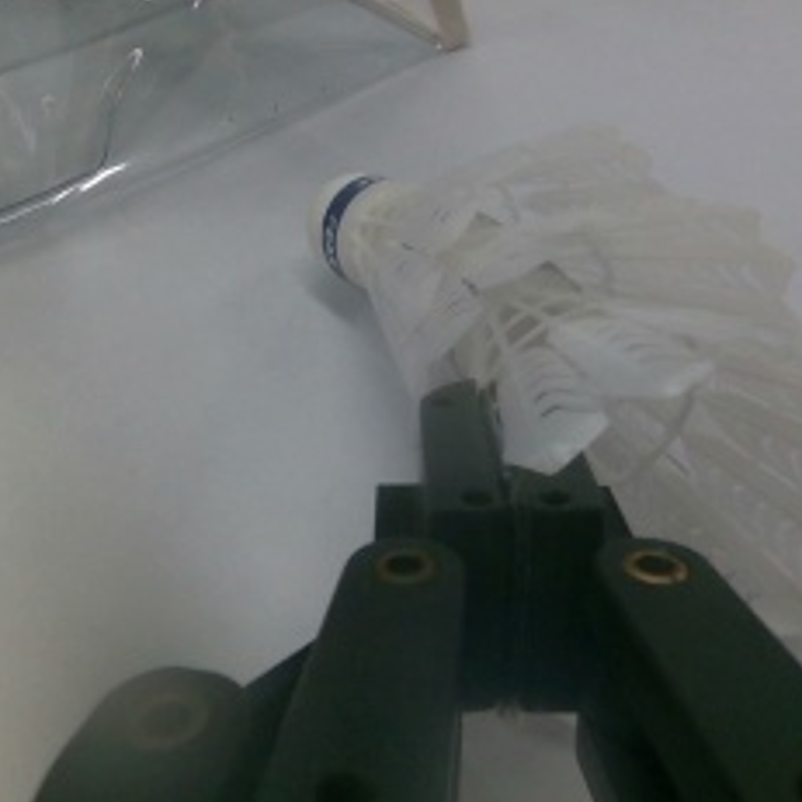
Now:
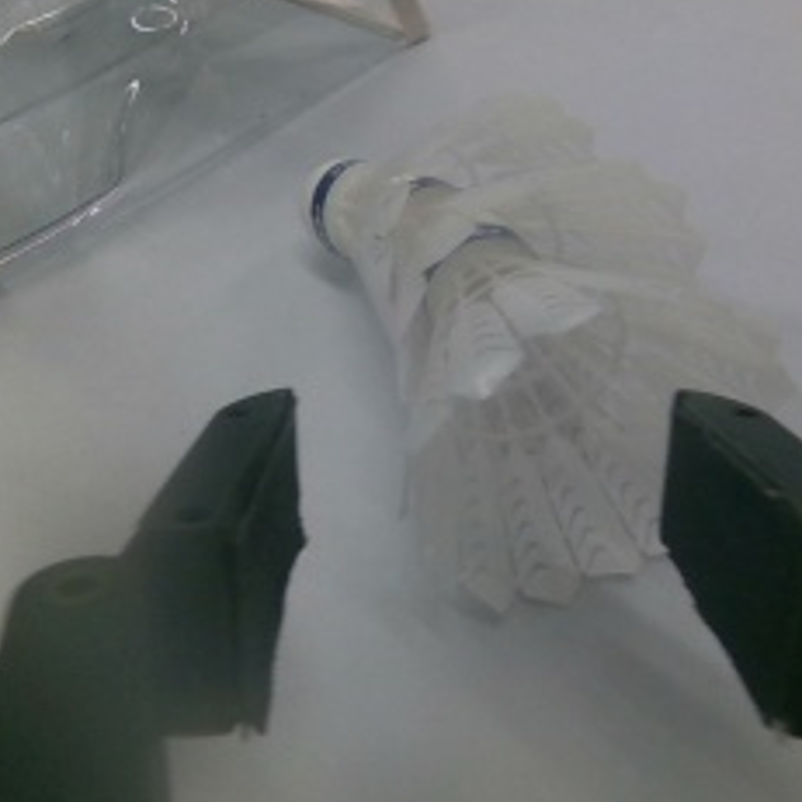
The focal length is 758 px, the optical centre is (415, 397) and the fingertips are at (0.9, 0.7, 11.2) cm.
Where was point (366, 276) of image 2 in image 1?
[382, 311]
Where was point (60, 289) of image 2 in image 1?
[21, 277]
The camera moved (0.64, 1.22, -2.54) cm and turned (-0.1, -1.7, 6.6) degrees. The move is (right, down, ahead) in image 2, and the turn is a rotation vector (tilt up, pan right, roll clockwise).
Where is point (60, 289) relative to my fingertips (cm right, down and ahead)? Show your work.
Same point in image 1: (21, 277)
Lens distortion: small
With the camera's turn undone = (21, 277) rotated by (0.1, 1.7, -6.6) degrees = (38, 322)
Shift in y = 322 − 289 = 33 px
Pixels from centre = 322 − 397 = -75 px
Depth = (focal length × move down − pixels from centre × move ahead) ÷ shift = (758 × 1.22 − (-75) × (-2.54)) ÷ 33 = (924.76 − 190.5) ÷ 33 = 734.26 ÷ 33 = 22.3 cm
Right of the camera = (x − centre x) × depth ÷ focal length = (60 − 415) × 22.3 ÷ 758 = -10.4 cm
Down from the camera = (y − centre y) × depth ÷ focal length = (289 − 397) × 22.3 ÷ 758 = -3.2 cm
Offset = (right, down, depth) − fingertips = (-10.4, -3.2, 22.3) − (0.9, 0.7, 11.2) = (-11.3, -3.9, 11.1) cm
Between the fingers? no
